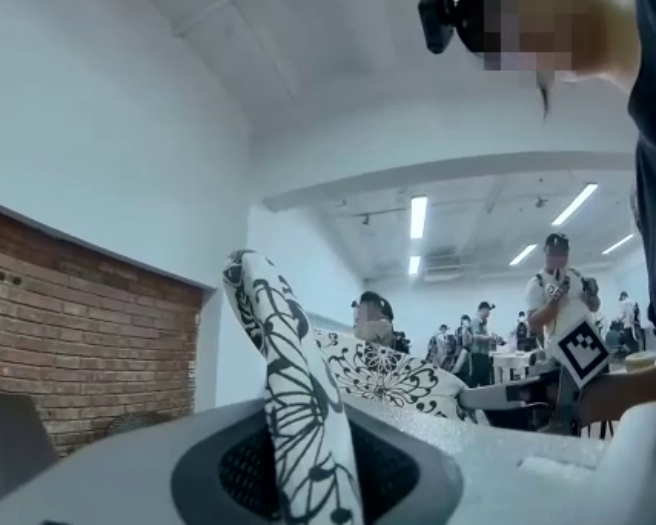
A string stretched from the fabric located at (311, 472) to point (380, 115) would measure 81.1 inches.
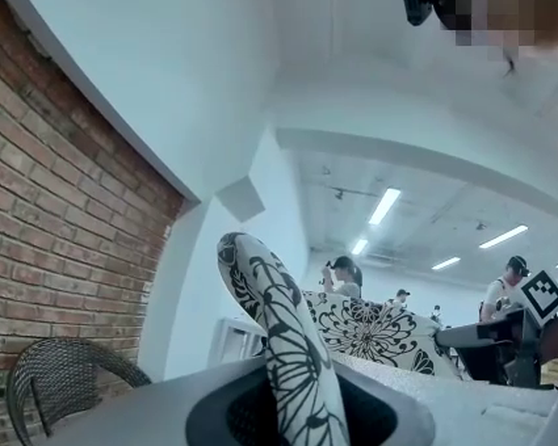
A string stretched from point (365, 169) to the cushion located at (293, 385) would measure 131.4 inches.
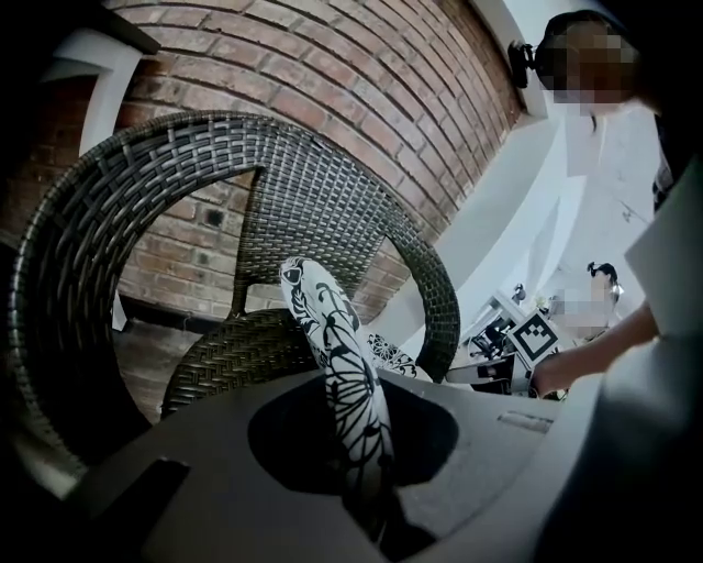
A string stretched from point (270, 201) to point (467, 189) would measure 26.9 inches.
